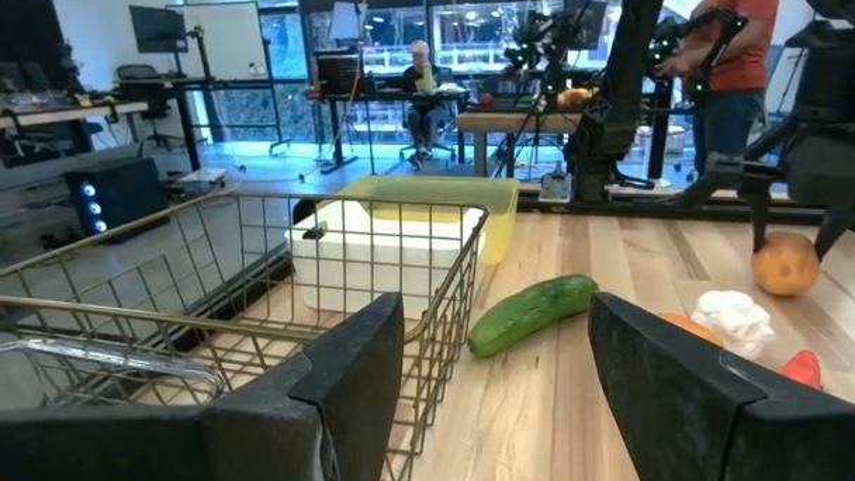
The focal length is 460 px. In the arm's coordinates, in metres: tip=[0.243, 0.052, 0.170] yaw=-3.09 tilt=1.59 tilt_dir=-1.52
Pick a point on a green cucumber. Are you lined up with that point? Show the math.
Green cucumber: pixel (551, 300)
Where the gripper would land if lowered vertically: below the picture
Error right in the picture ≈ 0.077 m
Error up in the picture ≈ 0.282 m
Picture right, in the arm's axes = (cos(yaw), sin(yaw)) = (cos(-3.09), sin(-3.09)) = (-0.999, -0.052)
Picture up, in the arm's axes = (-sin(yaw), cos(yaw)) = (0.052, -0.999)
Move = error right × picture right + error up × picture up = 0.077 × (-0.999, -0.052) + 0.282 × (0.052, -0.999) = (-0.062, -0.286) m
Goal = tip + move = (0.243, 0.052) + (-0.062, -0.286) = (0.181, -0.234) m
Distance to move = √((-0.062)² + (-0.286)²) = 0.293 m
Lined up (within 0.02 m)? 0.293 ≥ 0.02, so no
